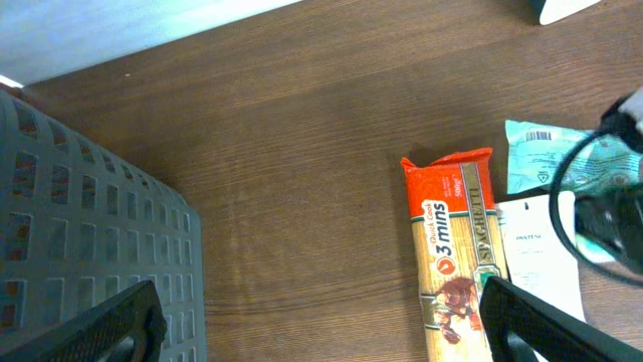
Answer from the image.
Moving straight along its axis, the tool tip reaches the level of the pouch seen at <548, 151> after 23.5 cm.
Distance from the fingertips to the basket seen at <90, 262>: 19.8 cm.
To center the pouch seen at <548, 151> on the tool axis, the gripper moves 22.7 cm to the right and 4.3 cm down.
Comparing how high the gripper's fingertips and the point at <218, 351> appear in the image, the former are higher.
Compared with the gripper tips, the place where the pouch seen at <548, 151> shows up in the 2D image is higher.
